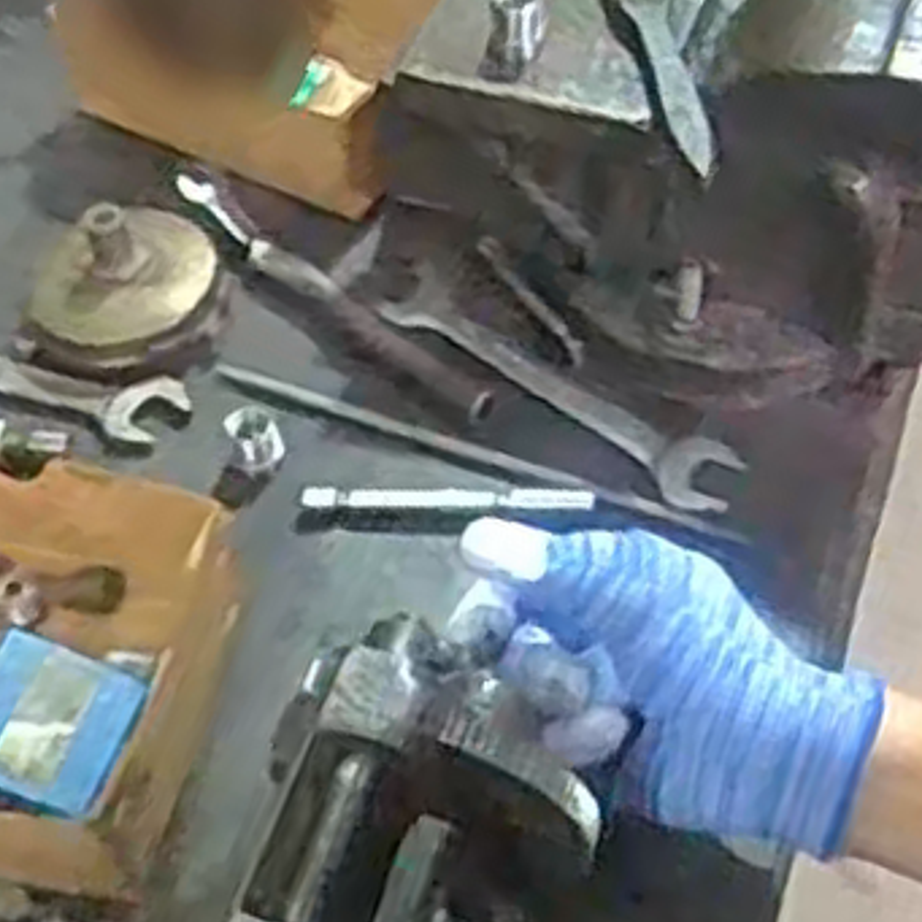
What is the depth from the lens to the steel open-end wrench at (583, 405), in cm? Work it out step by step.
Edge pixels: (386, 302), (727, 510)
Real span across the view ≈ 15.9 cm
Apparent span = √((727 - 386)² + (510 - 302)²) = 399 px
Focal length ≈ 1660 px
Distance from the camera = focal length · real span / apparent span = 1660 · 15.9 / 399 = 66.2 cm
